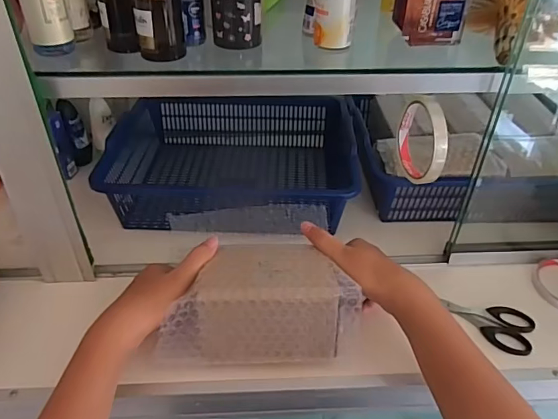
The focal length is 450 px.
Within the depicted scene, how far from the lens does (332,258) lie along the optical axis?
464 mm

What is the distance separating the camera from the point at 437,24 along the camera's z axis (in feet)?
1.54

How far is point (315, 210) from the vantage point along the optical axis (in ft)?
1.87

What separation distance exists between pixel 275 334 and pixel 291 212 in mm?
184

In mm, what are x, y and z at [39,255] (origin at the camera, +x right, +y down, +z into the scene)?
(-277, 52, 524)

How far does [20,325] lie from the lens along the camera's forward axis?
507 millimetres

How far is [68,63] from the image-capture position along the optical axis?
0.47 m

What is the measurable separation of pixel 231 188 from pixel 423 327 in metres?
0.38

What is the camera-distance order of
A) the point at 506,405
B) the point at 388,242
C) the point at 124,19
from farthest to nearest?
the point at 388,242 → the point at 124,19 → the point at 506,405

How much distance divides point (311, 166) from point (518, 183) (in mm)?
313

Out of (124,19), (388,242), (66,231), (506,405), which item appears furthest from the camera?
(388,242)

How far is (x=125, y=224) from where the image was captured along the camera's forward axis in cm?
61.8

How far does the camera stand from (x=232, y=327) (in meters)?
0.43

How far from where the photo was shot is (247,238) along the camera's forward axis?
1.940 feet

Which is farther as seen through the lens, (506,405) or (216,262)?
(216,262)

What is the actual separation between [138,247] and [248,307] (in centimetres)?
22.9

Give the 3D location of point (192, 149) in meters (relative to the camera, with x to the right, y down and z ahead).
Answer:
(-0.152, -0.106, 0.787)

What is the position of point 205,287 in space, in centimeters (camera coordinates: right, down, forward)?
(-6.9, 7.2, 42.4)

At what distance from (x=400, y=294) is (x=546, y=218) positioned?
1.236ft

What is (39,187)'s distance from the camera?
0.46m

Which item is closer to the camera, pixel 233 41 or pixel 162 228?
pixel 233 41

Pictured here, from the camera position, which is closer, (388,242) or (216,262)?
(216,262)

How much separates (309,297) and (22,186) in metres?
0.30
